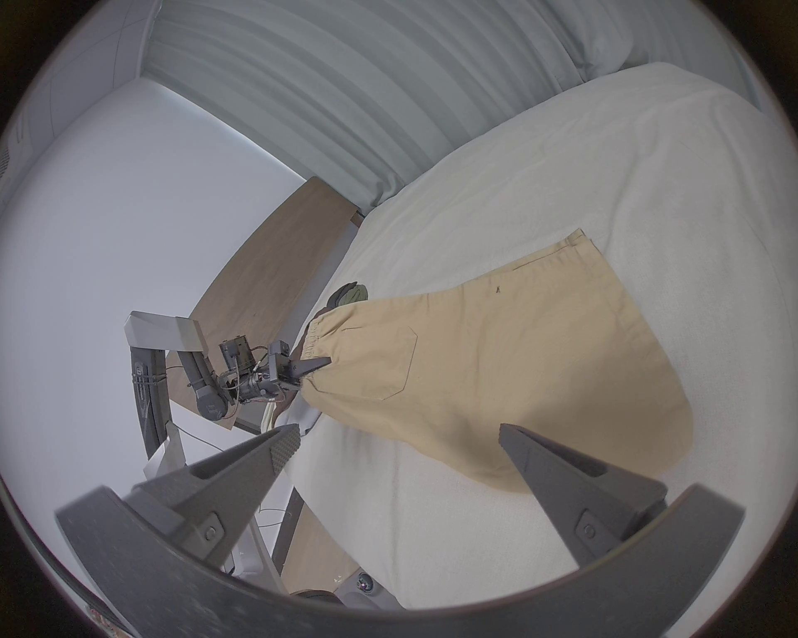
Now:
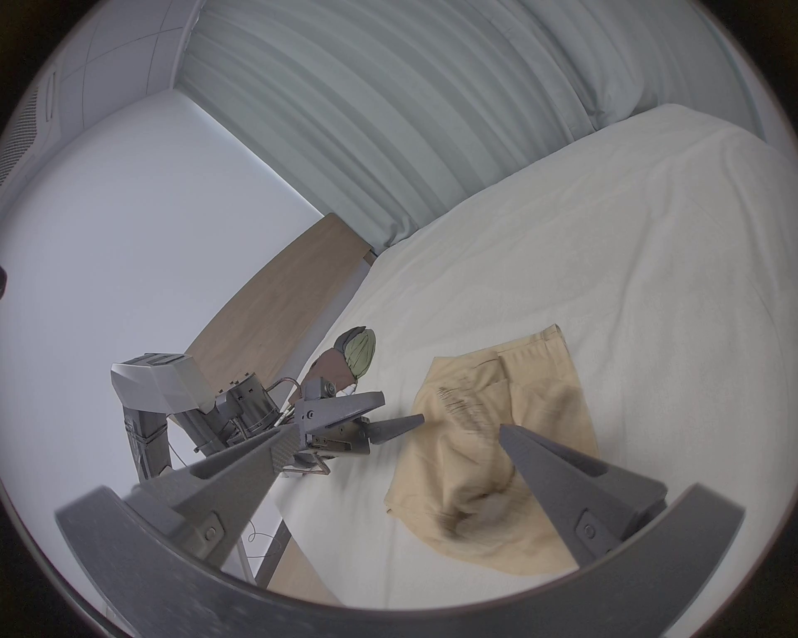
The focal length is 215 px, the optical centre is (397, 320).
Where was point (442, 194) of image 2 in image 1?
[428, 148]
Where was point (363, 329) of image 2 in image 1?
[354, 285]
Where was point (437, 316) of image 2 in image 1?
[427, 261]
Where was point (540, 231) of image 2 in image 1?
[528, 172]
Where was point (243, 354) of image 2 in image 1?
[237, 326]
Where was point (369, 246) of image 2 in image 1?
[355, 207]
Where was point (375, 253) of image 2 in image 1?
[363, 214]
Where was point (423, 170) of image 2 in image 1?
[406, 124]
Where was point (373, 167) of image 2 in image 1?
[354, 125]
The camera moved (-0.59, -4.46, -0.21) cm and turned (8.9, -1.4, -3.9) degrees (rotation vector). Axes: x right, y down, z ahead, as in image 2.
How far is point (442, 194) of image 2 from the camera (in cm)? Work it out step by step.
Same point in image 1: (428, 148)
Lens distortion: too large to triangulate
Depth by eye: about 108.1 cm
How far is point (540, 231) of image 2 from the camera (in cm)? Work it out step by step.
Same point in image 1: (528, 172)
Lens distortion: too large to triangulate
Depth by eye: about 41.8 cm
